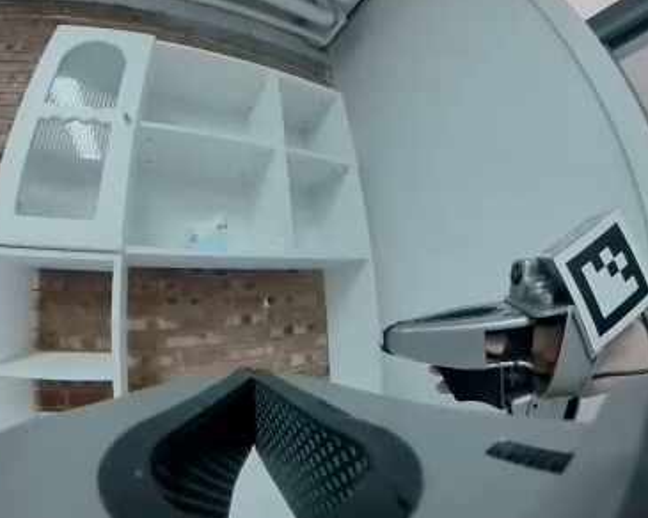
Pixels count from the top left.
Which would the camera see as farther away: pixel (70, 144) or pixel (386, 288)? Pixel (386, 288) is farther.
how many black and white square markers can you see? there's one black and white square marker.
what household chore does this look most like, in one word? tidying
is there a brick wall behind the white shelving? yes, there's a brick wall behind it.
